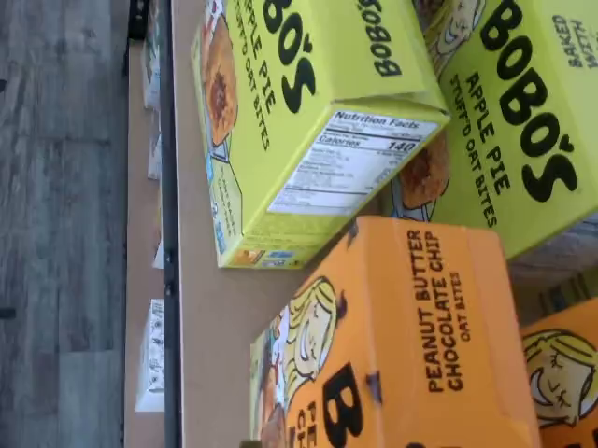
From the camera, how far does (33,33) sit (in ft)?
3.915

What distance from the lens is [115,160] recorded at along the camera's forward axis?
111.5 centimetres

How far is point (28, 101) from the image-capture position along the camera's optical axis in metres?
1.117

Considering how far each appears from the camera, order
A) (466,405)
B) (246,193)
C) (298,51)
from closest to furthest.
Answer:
(466,405), (298,51), (246,193)

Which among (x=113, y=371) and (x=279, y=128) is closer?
(x=279, y=128)

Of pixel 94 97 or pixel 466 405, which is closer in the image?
pixel 466 405

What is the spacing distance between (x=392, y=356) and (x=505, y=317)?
0.126 ft

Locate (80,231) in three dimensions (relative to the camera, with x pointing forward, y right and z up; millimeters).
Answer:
(1029, -411, 4)

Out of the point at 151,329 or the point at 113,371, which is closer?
the point at 151,329

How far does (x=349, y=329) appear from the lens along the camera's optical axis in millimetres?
163

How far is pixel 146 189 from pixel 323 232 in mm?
807

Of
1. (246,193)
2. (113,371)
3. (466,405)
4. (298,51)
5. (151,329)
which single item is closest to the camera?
(466,405)

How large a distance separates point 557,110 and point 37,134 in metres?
1.070

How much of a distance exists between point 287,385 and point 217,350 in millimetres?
82

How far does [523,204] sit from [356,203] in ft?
0.232

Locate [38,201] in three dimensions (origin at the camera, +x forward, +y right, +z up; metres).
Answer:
(1.032, -0.488, 0.060)

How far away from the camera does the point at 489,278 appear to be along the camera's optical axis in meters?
0.169

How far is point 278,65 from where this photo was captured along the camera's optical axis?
221 millimetres

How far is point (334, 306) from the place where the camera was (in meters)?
0.178

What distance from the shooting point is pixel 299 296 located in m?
0.217

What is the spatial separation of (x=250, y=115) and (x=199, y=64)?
0.103 metres

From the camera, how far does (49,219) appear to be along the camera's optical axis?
1.022m

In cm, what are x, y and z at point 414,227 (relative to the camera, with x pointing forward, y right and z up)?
(16.9, 3.2, 0.2)
